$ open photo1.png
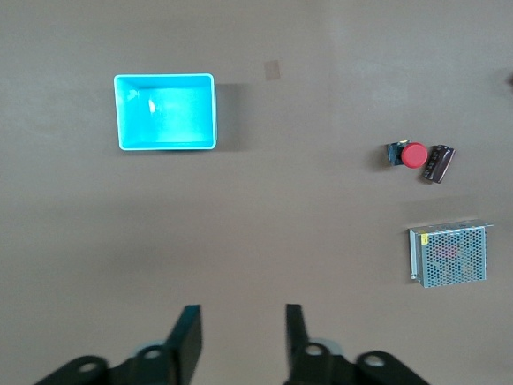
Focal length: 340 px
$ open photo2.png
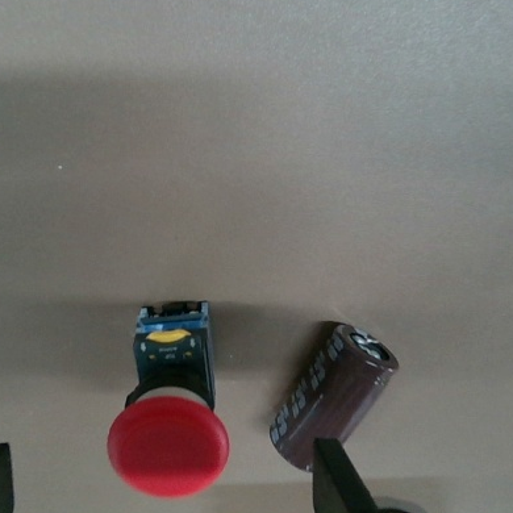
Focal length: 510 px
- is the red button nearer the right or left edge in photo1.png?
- Right
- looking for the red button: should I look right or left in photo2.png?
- Left
